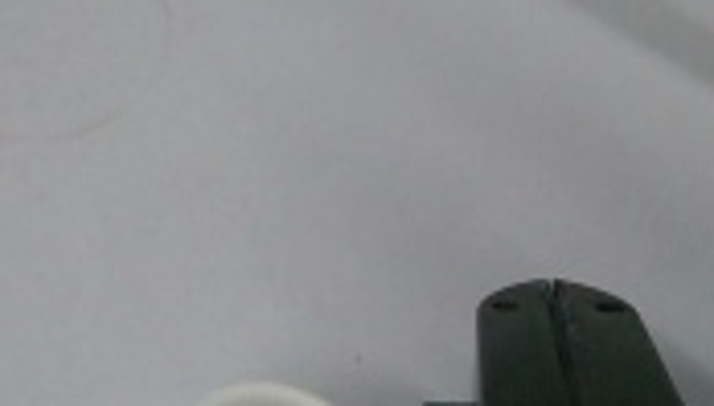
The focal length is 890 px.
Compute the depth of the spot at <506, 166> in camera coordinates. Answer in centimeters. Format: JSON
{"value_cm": 13.6}
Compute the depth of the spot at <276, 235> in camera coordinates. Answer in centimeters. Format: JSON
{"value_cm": 13.8}
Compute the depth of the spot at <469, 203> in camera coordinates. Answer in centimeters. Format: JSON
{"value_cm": 13.4}
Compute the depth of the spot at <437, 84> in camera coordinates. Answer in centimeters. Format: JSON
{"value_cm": 14.7}
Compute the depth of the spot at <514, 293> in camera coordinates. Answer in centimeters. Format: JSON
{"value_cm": 9.9}
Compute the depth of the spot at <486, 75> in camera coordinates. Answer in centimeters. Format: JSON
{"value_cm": 14.6}
